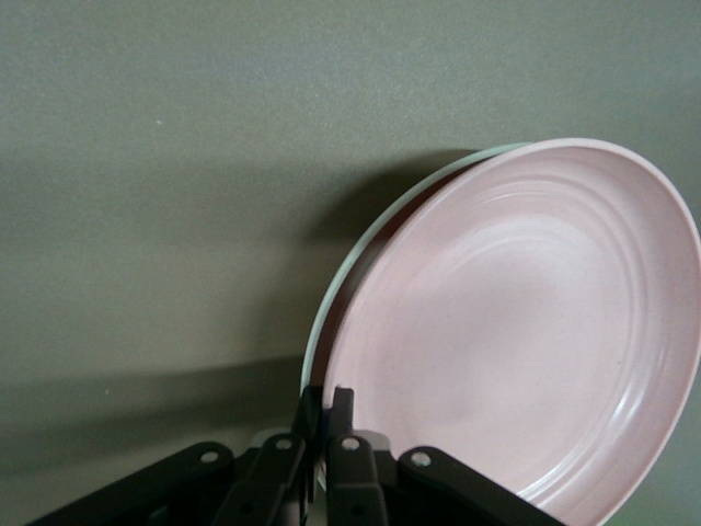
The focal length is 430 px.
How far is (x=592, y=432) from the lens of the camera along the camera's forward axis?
0.212 metres

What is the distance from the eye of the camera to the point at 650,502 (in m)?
0.301

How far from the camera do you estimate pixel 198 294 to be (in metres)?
0.158

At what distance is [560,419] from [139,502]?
19.0cm

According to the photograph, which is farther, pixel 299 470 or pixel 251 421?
pixel 251 421

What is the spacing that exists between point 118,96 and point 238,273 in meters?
0.070

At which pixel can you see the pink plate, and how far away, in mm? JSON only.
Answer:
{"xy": [526, 329], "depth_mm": 190}

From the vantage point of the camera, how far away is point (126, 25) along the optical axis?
12.9 cm

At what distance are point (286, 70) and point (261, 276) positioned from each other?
7.6 cm

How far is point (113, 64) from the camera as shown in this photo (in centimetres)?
13.0

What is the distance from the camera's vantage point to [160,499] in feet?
0.314

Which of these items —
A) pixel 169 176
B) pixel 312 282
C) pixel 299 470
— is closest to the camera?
pixel 299 470

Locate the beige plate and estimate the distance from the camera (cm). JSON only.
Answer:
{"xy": [362, 259], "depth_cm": 15.3}

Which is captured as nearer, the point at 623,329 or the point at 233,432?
the point at 233,432

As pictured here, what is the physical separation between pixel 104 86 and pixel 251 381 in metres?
0.118

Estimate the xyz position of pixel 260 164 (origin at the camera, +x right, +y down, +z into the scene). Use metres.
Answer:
(-0.034, -0.037, 0.154)

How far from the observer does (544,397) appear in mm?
203

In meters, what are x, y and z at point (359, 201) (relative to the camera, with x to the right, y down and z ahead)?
(0.002, -0.027, 0.171)

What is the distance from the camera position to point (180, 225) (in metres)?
0.150
